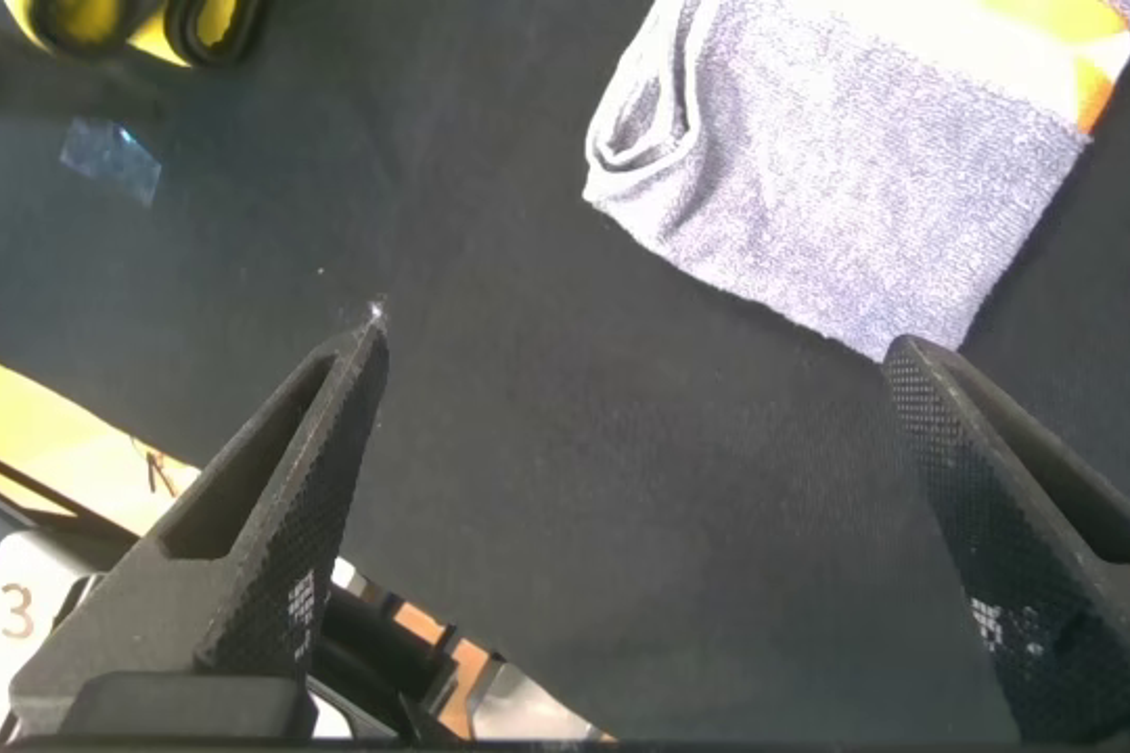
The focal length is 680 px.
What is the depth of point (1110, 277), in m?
0.273
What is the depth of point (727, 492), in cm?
32.5
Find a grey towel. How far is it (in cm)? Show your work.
Location: (835, 143)
Endpoints: (637, 39), (1026, 233)
Size in the image = sqrt((1026 - 637)^2 + (233 - 39)^2) = 435 px
True size ≈ 15.7 cm
Distance = focal length * true size / size in the image = 680 * 15.7 / 435 = 24.5 cm
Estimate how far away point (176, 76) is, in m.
0.345
